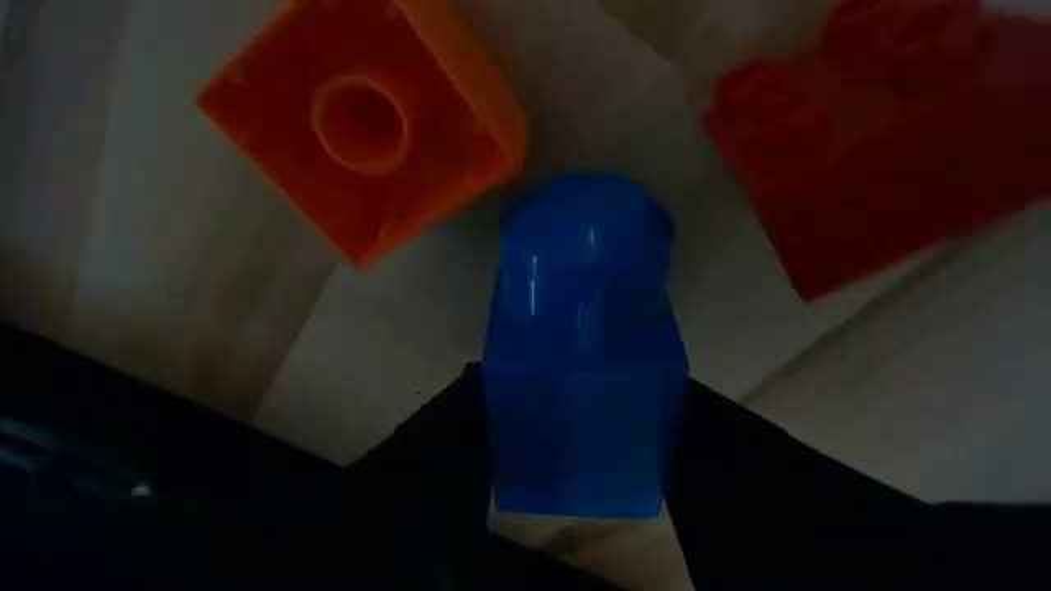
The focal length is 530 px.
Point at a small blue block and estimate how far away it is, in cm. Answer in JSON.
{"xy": [582, 355], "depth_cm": 8.1}
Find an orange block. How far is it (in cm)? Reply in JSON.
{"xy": [362, 123], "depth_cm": 7.0}
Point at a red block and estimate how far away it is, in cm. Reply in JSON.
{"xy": [861, 140], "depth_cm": 6.5}
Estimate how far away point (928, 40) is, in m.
0.063
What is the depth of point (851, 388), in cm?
12.1
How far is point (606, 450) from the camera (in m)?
0.087
